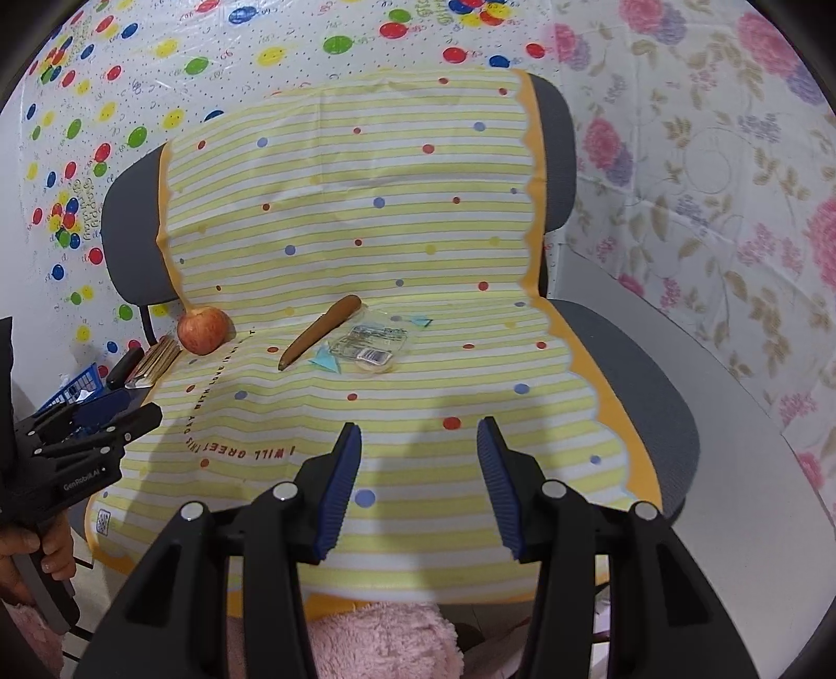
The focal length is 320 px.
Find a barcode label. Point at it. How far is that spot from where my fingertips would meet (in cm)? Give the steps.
Where the fingertips would meet: at (420, 441), depth ≈ 12.9 cm
Barcode label: at (375, 356), depth ≈ 35.1 cm
Ahead = object depth − fingertip depth = 35.1 − 12.9 = 22.2 cm
Right of the fingertips ≈ -4.6 cm
Down from the fingertips ≈ -3.2 cm
Total distance = √(ahead² + right² + down²) = √(22.2² + (-4.6)² + (-3.2)²) = 22.9 cm
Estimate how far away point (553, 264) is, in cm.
75.6
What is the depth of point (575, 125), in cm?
50.9
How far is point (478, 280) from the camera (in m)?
0.453
